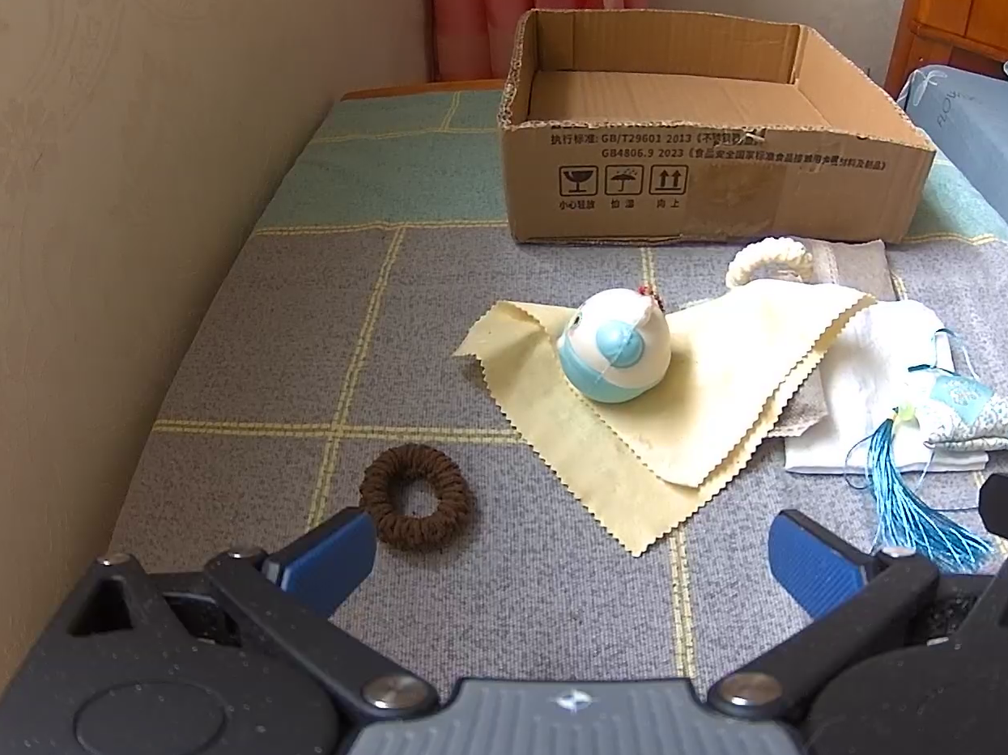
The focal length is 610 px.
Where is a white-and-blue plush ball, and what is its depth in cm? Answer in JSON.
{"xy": [613, 351], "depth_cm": 23.0}
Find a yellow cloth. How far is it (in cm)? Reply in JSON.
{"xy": [644, 461], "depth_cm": 24.5}
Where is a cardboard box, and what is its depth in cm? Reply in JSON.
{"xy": [649, 129], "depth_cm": 28.2}
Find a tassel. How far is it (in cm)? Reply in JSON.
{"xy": [905, 523], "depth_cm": 21.8}
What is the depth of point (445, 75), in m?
0.83
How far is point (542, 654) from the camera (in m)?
0.20
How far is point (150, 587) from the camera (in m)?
0.07
